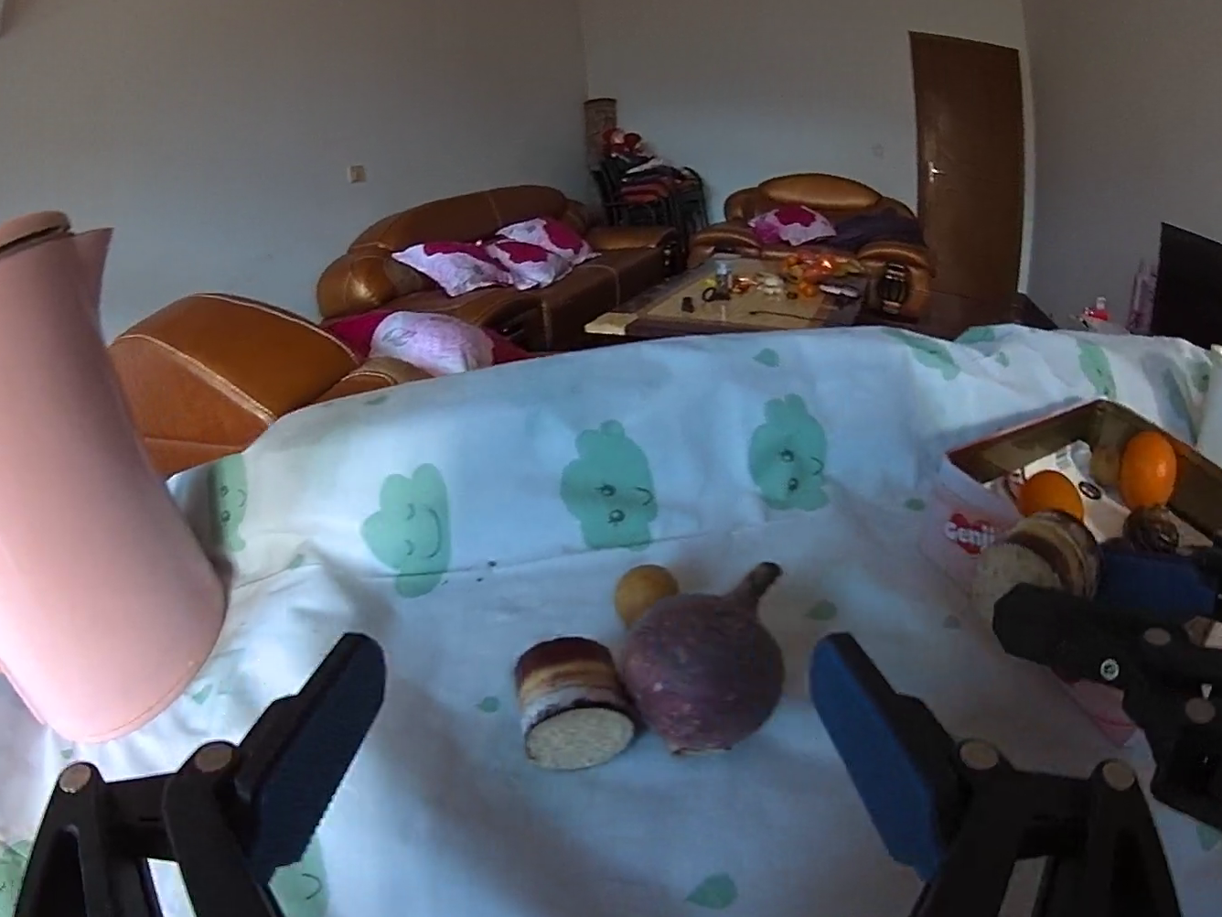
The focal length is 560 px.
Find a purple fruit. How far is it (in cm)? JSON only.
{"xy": [701, 666], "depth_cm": 14.7}
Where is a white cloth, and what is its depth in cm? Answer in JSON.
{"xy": [466, 898], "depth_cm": 12.3}
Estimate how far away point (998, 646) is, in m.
0.174
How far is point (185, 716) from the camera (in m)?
0.179
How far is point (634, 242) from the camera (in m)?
3.267
